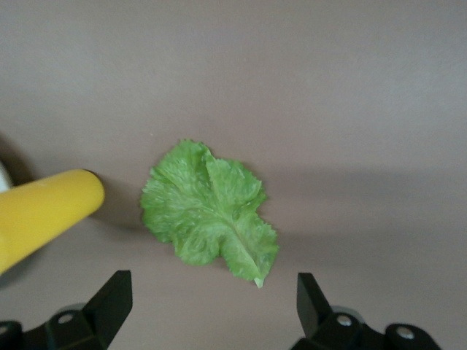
To bring the yellow bottle to the leaf, is the motion to the right or to the left in the image?

right

To end up at the leaf, does the yellow bottle have to move farther from the camera or closer to it?

farther

Quick one: down or up in the image to get the gripper clear of the yellow bottle?

down

Which vertical direction in image space decreases the gripper's distance from the leaf?

up

